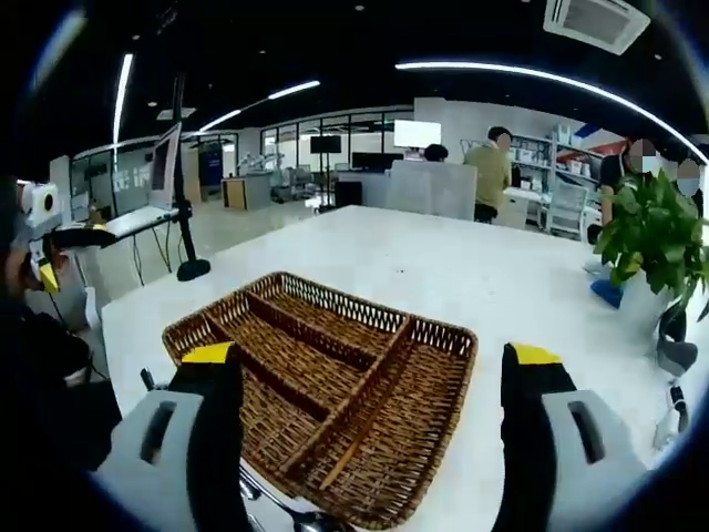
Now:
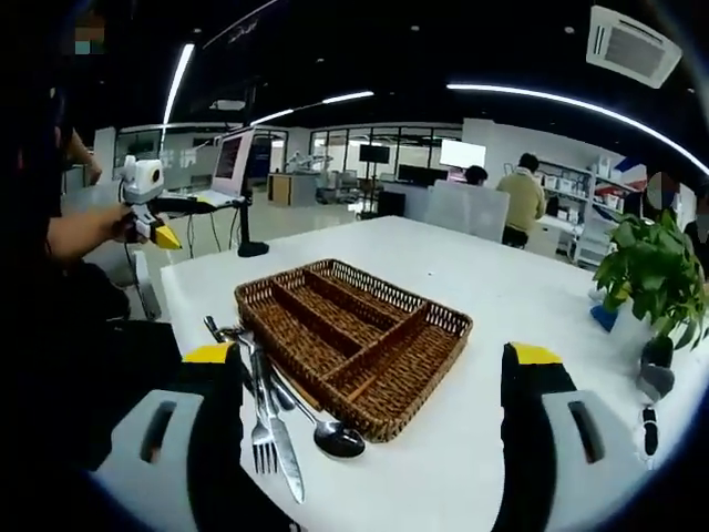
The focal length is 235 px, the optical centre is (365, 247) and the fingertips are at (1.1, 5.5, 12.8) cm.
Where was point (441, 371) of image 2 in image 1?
[453, 423]
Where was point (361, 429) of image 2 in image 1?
[354, 521]
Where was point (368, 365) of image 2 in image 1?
[344, 426]
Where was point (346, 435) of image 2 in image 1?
[335, 529]
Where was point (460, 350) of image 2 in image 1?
[465, 378]
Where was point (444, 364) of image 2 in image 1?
[456, 410]
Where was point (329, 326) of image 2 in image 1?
[280, 379]
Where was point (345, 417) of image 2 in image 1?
[328, 508]
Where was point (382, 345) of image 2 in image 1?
[360, 394]
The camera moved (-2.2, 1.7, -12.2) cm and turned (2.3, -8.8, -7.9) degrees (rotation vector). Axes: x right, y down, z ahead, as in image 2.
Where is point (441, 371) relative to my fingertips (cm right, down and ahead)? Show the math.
Match in image 1: (453, 423)
Lens distortion: too large to triangulate
Estimated depth ~ 25.2 cm
Right of the camera ~ 9.4 cm
Down from the camera ~ 15.5 cm
From the fingertips = (right, down, depth) - fingertips = (9.4, 15.5, 25.2) - (1.1, 5.5, 12.8) = (8.3, 10.0, 12.4) cm
Between the fingers? no
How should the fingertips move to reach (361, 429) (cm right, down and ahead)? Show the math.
Match in image 1: (354, 521)
Lens distortion: too large to triangulate
Estimated depth ~ 19.5 cm
Right of the camera ~ -0.5 cm
Down from the camera ~ 19.4 cm
From the fingertips = (right, down, depth) - fingertips = (-0.5, 19.4, 19.5) - (1.1, 5.5, 12.8) = (-1.6, 13.9, 6.7) cm
Between the fingers? no
